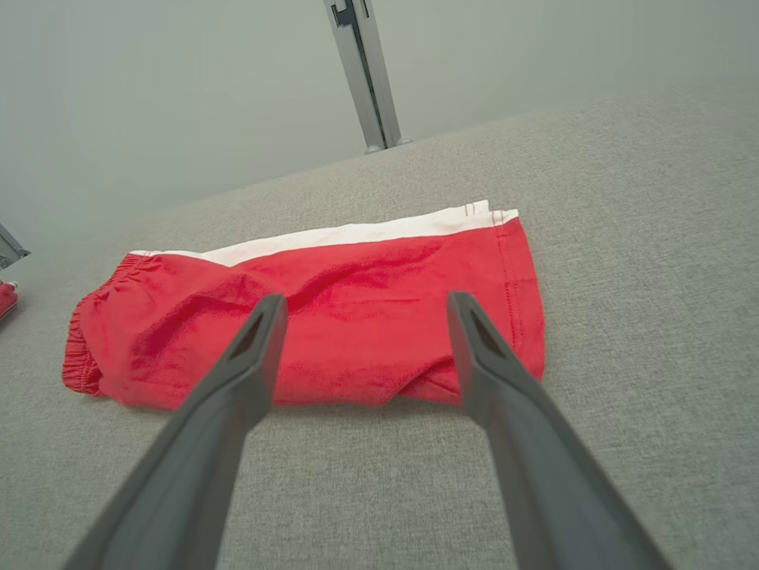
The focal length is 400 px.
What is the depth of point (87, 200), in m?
0.980
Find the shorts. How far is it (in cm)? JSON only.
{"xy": [352, 265], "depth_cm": 27.1}
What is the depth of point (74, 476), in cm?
24.9
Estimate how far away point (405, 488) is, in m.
0.190
